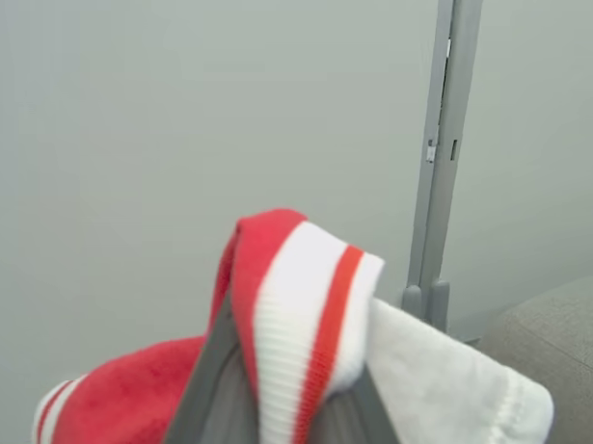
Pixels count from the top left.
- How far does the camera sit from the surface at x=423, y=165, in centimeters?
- 79.6 cm
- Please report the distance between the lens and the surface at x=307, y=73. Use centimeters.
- 64.7 cm
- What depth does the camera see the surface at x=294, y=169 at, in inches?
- 26.9 in
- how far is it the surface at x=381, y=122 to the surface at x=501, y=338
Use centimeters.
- 34.8 cm
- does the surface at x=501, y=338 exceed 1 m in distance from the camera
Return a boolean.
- false
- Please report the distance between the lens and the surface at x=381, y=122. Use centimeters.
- 73.1 cm
